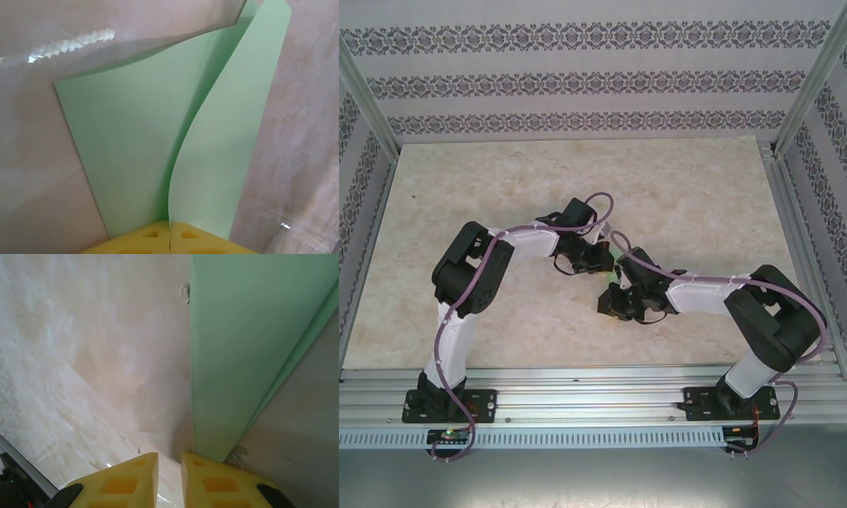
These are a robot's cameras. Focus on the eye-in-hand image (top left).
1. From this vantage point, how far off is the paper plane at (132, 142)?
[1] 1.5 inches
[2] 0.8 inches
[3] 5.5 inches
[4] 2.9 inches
[4] 2.9 inches
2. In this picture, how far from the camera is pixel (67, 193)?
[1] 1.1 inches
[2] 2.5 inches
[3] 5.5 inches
[2] 2.5 inches
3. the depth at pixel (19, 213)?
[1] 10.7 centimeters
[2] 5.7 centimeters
[2] 5.7 centimeters
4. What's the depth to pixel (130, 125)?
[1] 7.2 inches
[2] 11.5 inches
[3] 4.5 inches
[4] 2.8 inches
[4] 2.8 inches
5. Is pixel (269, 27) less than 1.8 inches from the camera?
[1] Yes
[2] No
[2] No
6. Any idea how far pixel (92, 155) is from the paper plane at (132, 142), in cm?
1.2 centimeters
